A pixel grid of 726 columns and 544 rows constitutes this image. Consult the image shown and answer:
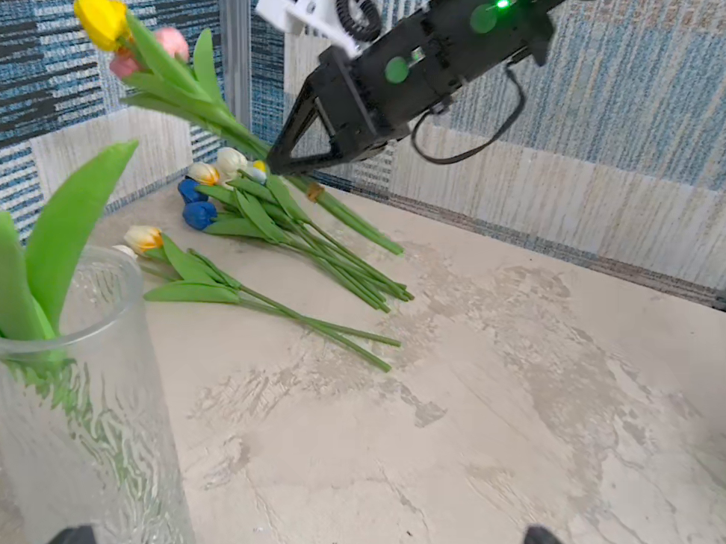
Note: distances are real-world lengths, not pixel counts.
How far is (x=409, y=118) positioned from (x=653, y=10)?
1.221 feet

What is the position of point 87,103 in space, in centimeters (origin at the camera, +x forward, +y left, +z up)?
(59.0, 34.5, 19.8)

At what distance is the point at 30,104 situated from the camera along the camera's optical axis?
0.526m

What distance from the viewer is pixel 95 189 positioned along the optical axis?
15.6 cm

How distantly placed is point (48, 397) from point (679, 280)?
703 millimetres

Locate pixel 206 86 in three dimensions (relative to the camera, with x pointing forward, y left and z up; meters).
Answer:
(0.414, 0.135, 0.148)

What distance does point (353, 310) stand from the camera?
20.77 inches

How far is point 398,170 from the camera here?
77.0 cm

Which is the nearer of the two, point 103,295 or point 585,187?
point 103,295

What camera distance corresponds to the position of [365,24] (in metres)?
0.352

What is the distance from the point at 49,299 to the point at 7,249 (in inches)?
1.88

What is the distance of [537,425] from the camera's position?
0.435 m

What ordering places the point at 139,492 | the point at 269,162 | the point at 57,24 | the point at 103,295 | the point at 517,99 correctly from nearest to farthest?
the point at 103,295 < the point at 139,492 < the point at 269,162 < the point at 57,24 < the point at 517,99

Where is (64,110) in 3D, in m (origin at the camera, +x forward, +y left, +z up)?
(0.564, 0.360, 0.182)

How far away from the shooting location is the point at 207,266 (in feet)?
1.747

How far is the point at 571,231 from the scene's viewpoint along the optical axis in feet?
2.290

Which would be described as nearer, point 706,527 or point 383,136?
point 383,136

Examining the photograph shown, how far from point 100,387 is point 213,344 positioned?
263 mm

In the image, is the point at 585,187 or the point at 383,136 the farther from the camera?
the point at 585,187

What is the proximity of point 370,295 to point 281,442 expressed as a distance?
0.660ft

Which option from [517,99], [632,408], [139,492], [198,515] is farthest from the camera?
[517,99]

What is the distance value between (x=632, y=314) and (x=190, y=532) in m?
0.494

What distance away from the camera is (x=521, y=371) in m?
0.485
